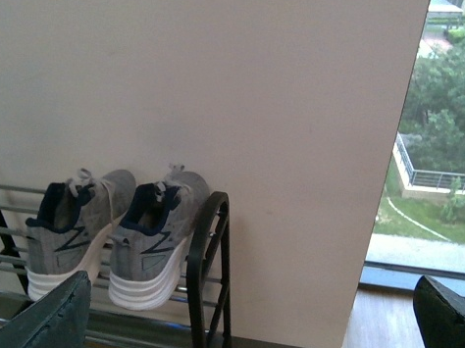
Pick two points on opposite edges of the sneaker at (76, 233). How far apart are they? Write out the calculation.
Physical span ≈ 9.9 cm
Endpoints: (37, 215), (103, 245)
Span in pixels = √((103 - 37)² + (245 - 215)²) = 72 px
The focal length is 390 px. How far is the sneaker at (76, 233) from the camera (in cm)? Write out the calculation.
Depth = focal length · physical span / span in pixels = 390 · 9.9 / 72 = 53.6 cm
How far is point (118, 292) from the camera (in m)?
0.501
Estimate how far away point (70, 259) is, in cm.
50.2
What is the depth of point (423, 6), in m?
0.472
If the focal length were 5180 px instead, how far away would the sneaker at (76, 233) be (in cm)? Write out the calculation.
Depth = focal length · physical span / span in pixels = 5180 · 9.9 / 72 = 712.2 cm
